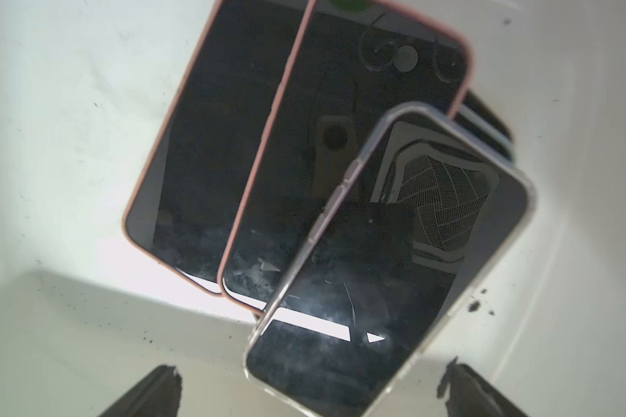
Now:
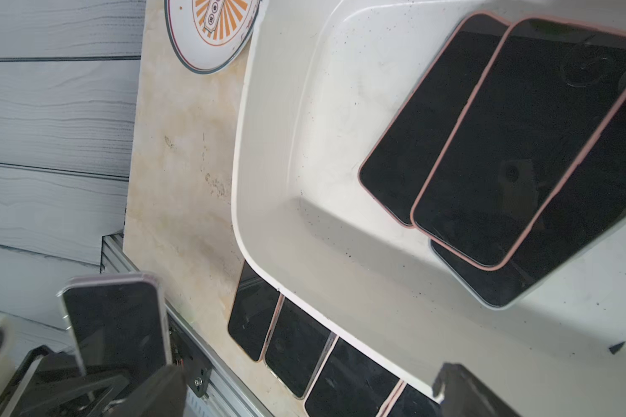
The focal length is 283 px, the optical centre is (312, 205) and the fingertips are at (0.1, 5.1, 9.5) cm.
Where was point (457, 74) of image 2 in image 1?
[239, 64]
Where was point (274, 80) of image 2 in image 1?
out of view
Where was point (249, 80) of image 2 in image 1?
out of view
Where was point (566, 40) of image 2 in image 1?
[357, 20]
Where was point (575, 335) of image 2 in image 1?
[419, 363]
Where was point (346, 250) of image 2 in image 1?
[143, 334]
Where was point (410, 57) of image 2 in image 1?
[170, 29]
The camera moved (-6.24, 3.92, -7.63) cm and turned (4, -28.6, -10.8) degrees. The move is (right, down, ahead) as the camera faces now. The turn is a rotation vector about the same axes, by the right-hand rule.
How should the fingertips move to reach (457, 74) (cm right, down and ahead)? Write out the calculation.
Match in image 1: (239, 64)
Lens distortion: small
Without the rotation = (239, 64) rotated by (-4, 28.6, 10.8) degrees = (409, 88)
Shift in x = 409 − 457 = -48 px
Pixels from centre = 409 − 312 = 97 px
Depth = (focal length × move right − pixels from centre × move ahead) ÷ shift = (283 × (-6.24) − 97 × (-7.63)) ÷ (-48) = (-1765.92 − (-740.11)) ÷ (-48) = -1025.81 ÷ (-48) = 21.4 cm
Right of the camera ≈ 10.9 cm
Down from the camera ≈ -9.4 cm
From the fingertips = (right, down, depth) − fingertips = (10.9, -9.4, 21.4) − (0.1, 5.1, 9.5) = (10.8, -14.5, 11.9) cm
Between the fingers? no
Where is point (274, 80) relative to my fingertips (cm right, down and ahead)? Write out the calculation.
Match in image 1: out of view, so can't triangulate
Estimated depth ≈ 26.1 cm
Right of the camera ≈ -3.5 cm
Down from the camera ≈ -10.8 cm
From the fingertips = (right, down, depth) − fingertips = (-3.5, -10.8, 26.1) − (0.1, 5.1, 9.5) = (-3.6, -15.9, 16.6) cm
Between the fingers? no
